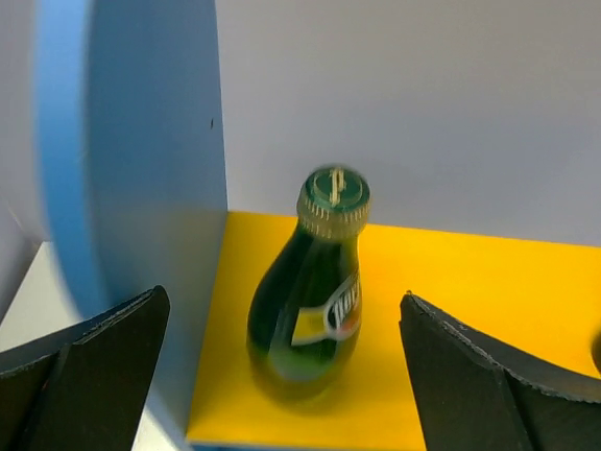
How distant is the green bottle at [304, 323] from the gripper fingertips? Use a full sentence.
The gap from the gripper tips to the green bottle at [304, 323] is around 52 millimeters.
